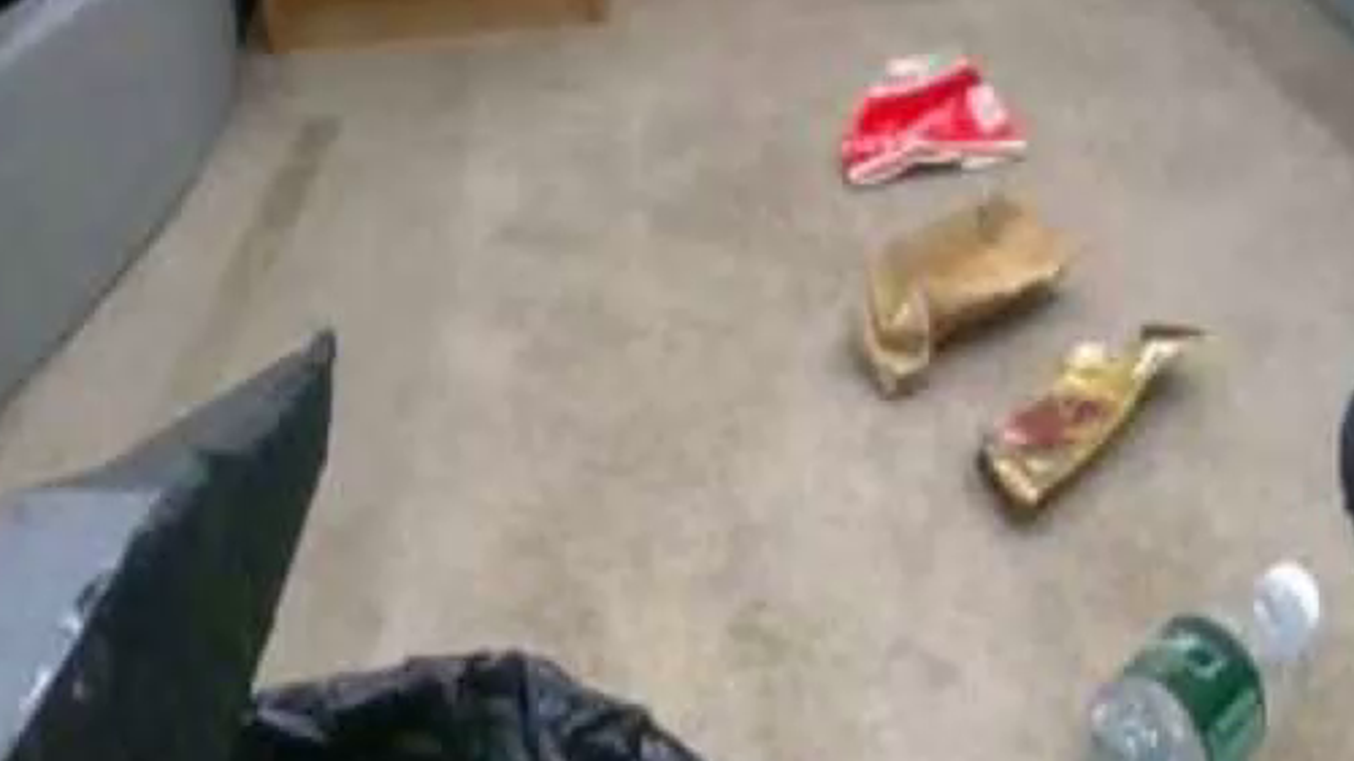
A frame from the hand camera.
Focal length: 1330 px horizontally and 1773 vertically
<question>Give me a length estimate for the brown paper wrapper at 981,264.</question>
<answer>16 cm</answer>
